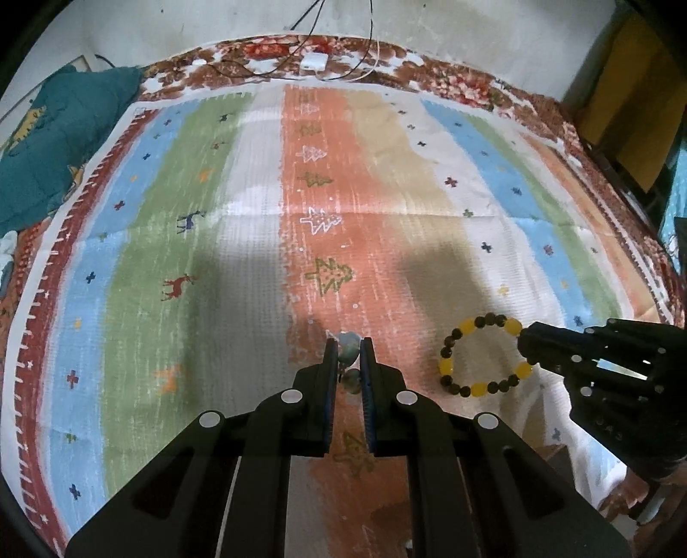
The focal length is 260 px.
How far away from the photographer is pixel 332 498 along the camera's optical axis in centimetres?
14.2

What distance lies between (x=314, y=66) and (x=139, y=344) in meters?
0.73

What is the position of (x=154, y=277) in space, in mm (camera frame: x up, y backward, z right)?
(5, -204, -185)

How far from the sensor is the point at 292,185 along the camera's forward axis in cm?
28.9

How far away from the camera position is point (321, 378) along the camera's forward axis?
87mm

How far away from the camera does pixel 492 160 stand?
16.37 inches

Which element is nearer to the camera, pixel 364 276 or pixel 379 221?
pixel 364 276

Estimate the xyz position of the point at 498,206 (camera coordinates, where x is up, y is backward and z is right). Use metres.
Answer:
(0.115, -0.336, 0.224)

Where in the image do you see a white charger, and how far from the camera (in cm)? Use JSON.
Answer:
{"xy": [314, 62], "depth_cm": 53.7}

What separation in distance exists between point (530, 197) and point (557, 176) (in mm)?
280

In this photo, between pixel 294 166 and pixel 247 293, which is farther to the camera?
pixel 294 166

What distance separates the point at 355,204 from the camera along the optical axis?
0.29 m

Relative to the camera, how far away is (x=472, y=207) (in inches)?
12.67

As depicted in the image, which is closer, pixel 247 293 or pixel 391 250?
pixel 247 293

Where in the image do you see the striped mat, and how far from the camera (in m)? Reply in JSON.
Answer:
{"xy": [240, 240], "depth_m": 0.240}

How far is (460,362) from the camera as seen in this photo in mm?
212

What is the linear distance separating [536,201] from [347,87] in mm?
469

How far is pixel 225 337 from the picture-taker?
7.52 inches

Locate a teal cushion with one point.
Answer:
(55, 141)
